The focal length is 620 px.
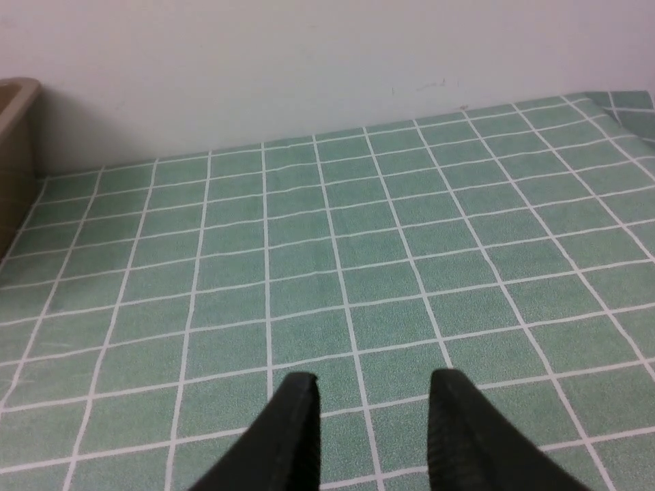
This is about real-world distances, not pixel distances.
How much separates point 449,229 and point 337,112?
20.4 cm

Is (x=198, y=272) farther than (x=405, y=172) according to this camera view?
No

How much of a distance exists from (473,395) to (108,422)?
0.266m

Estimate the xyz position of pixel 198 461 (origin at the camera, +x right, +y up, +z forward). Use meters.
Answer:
(-0.060, -0.101, 0.292)

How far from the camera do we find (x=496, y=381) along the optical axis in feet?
1.008

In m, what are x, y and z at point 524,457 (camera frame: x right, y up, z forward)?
(0.026, -0.028, 0.081)

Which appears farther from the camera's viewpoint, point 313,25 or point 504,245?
point 313,25

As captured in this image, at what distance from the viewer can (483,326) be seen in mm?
341

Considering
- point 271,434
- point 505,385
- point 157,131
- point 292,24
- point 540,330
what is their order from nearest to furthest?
point 271,434
point 505,385
point 540,330
point 292,24
point 157,131

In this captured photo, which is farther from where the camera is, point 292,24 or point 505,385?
point 292,24

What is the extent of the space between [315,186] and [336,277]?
127 mm

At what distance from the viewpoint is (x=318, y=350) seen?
0.343m

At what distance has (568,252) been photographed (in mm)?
390

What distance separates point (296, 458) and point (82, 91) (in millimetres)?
525

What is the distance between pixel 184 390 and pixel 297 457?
25.6 cm

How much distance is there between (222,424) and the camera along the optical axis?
0.309m

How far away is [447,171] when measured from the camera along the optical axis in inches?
19.60

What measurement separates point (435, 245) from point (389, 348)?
0.340 feet

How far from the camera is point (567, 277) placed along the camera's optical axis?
0.369m

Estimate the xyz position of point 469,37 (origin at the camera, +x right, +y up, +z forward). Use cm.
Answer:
(12.6, 18.5, 55.2)

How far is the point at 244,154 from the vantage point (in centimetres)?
56.7

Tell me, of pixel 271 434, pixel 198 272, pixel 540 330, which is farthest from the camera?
pixel 198 272

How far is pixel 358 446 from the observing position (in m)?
0.286
